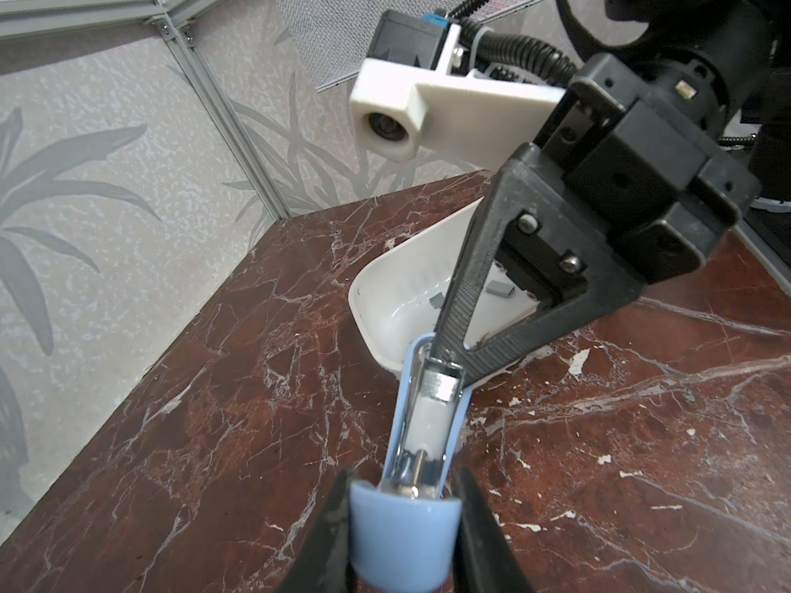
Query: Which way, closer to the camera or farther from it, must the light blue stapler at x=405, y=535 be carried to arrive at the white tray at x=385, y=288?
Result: Farther.
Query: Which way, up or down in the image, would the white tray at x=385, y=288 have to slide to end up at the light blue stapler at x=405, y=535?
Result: Down.
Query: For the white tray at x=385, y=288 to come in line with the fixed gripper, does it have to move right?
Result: Yes.
